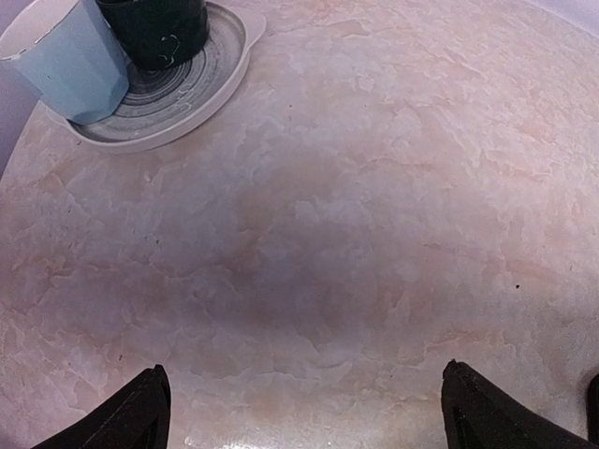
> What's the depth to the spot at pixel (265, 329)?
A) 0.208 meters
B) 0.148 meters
A
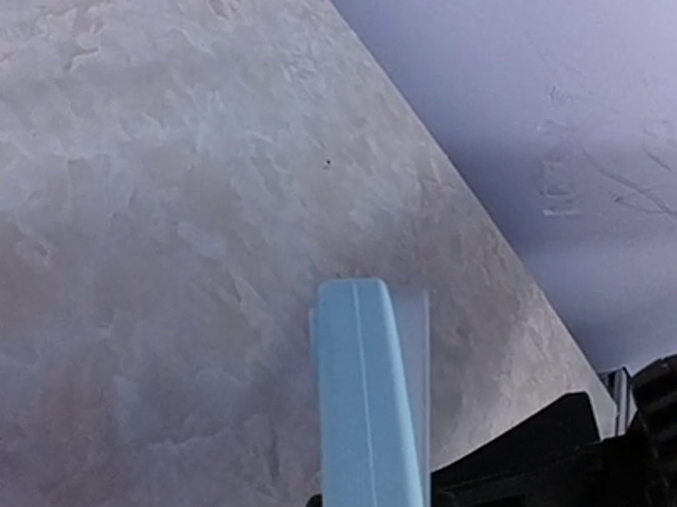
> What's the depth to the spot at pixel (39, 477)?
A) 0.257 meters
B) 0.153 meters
B
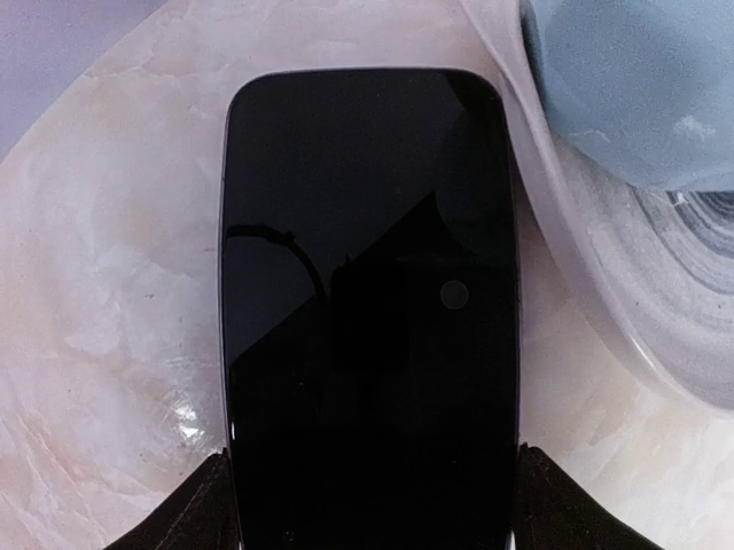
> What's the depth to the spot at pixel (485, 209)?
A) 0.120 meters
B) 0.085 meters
B
